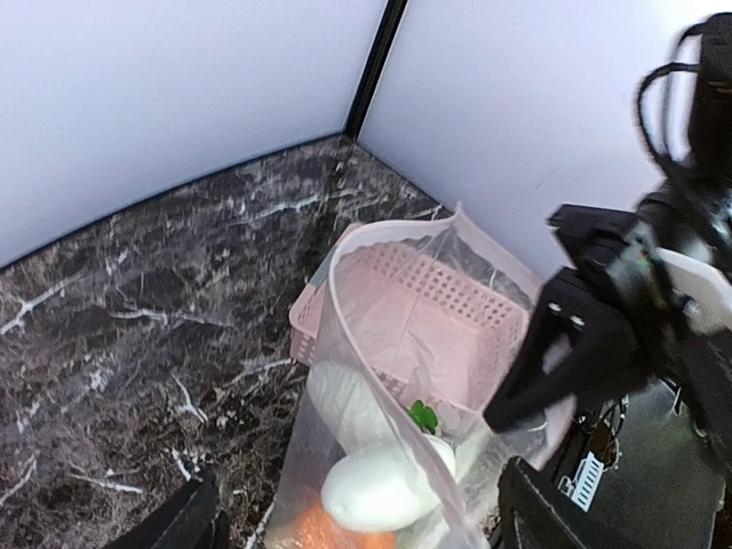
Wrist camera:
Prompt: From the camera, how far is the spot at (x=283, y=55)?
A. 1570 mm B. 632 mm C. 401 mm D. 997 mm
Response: B. 632 mm

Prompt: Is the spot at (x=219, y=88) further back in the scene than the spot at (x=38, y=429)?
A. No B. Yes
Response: B. Yes

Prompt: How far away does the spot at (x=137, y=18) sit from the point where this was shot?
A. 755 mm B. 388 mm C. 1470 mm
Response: B. 388 mm

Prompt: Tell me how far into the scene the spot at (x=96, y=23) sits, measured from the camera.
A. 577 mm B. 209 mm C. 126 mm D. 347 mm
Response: D. 347 mm

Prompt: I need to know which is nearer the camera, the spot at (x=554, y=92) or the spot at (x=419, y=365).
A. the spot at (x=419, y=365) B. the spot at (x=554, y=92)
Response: A. the spot at (x=419, y=365)

